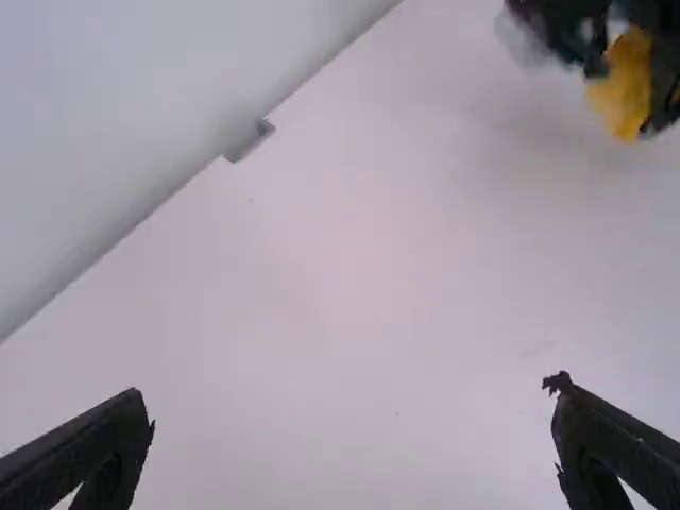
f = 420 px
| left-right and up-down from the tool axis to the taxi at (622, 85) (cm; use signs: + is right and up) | [18.3, 5.6] |
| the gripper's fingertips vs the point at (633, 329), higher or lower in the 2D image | lower |
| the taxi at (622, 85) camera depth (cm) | 27.7 |
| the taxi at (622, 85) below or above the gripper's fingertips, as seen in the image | above |
